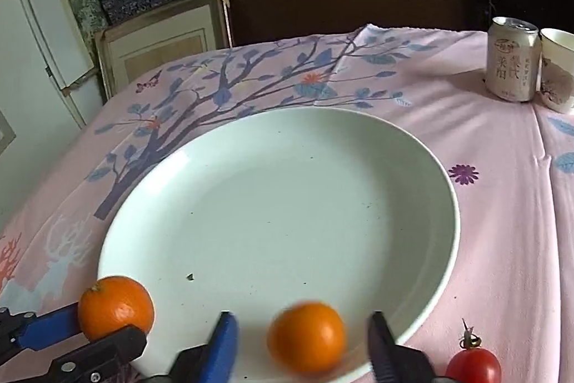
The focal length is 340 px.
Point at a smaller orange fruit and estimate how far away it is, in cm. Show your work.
Position in the image: (307, 337)
Edge pixels: (266, 338), (347, 338)
Apparent size = 347 - 266 = 81 px
Actual size ≈ 3.9 cm
Distance = focal length * actual size / apparent size = 340 * 3.9 / 81 = 16.4 cm
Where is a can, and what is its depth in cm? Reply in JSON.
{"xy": [513, 59], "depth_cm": 28.2}
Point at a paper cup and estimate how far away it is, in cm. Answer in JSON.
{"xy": [565, 75], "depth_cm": 25.6}
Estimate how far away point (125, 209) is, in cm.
26.0
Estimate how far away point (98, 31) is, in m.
1.13
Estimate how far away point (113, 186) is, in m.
0.35
